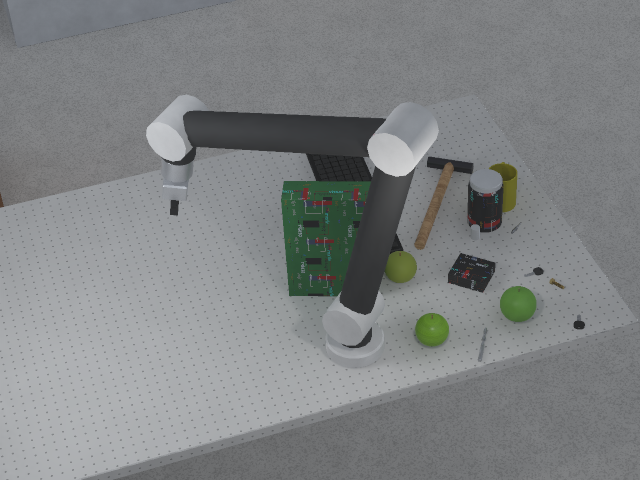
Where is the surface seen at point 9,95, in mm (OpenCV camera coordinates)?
(-1077, -501, 5018)

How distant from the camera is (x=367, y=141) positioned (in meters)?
2.638

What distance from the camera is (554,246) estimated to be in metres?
3.287

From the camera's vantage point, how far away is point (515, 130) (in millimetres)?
4733

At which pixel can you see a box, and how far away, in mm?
(471, 272), 3193 mm

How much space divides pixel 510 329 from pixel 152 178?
99.2 centimetres

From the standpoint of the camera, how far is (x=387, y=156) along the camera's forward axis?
2.610m

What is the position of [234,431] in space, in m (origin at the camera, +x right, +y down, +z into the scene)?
(-0.172, 0.386, 2.917)

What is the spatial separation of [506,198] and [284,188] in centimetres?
59.3

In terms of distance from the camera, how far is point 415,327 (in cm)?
305.6

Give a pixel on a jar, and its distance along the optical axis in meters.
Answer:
(485, 200), 3.262 meters

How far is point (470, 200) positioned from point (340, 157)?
40.1 centimetres

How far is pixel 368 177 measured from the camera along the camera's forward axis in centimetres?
347.8

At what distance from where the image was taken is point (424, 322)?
303.5 cm

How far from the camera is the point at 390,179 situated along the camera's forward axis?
104.95 inches

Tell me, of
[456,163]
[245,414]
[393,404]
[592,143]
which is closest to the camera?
[245,414]

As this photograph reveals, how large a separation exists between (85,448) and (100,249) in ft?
1.975

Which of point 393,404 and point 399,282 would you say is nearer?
point 399,282

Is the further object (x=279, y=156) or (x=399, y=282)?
(x=279, y=156)
